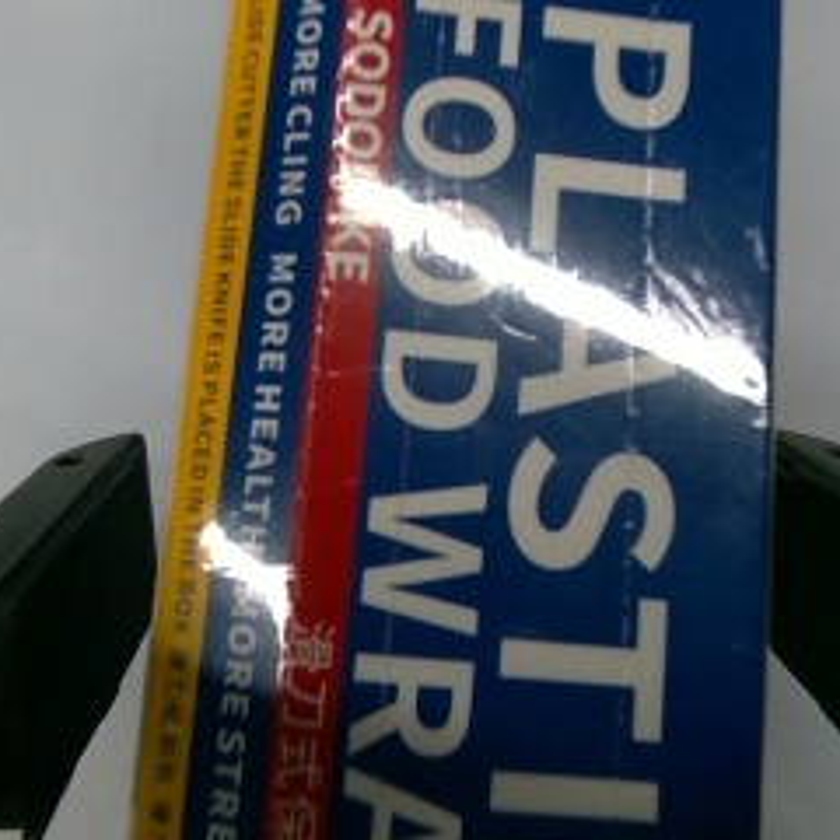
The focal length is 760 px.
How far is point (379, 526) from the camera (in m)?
0.065
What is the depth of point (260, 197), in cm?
7.0
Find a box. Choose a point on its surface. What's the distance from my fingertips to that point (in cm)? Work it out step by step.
Where the fingertips would meet: pixel (440, 464), depth ~ 11.2 cm
Box: pixel (456, 638), depth ~ 6.4 cm
Ahead = object depth - fingertip depth = 6.4 - 11.2 = -4.8 cm
Right of the fingertips ~ -0.2 cm
Down from the fingertips ~ 1.2 cm
Total distance = sqrt(ahead**2 + right**2 + down**2) = sqrt((-4.8)**2 + (-0.2)**2 + 1.2**2) = 5.0 cm
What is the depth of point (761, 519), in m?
0.064
